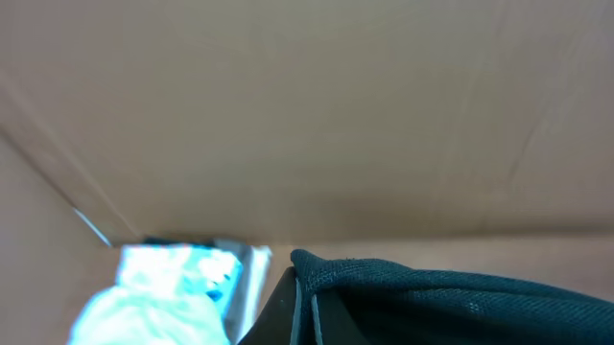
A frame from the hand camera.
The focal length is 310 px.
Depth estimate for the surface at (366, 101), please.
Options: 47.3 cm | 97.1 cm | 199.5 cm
47.3 cm
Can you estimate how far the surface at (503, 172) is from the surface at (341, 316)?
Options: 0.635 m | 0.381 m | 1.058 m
0.635 m
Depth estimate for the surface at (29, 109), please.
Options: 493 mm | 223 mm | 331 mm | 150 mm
493 mm
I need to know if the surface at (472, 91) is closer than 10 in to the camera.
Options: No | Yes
No
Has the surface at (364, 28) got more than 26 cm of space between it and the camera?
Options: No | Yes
Yes
